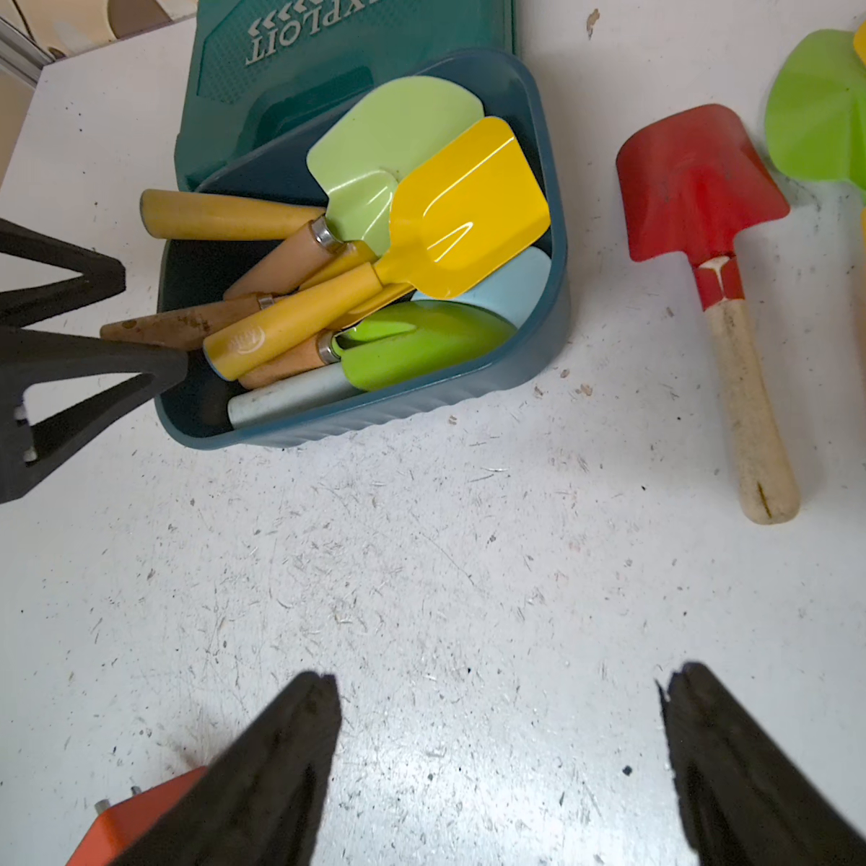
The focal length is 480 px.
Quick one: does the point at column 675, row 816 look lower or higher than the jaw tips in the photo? Lower.
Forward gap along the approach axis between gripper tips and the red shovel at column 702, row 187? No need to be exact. 0.19 metres.
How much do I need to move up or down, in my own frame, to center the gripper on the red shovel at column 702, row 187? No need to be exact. 0.08 metres up.
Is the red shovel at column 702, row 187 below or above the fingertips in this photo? Above.
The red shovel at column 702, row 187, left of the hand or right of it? Right.
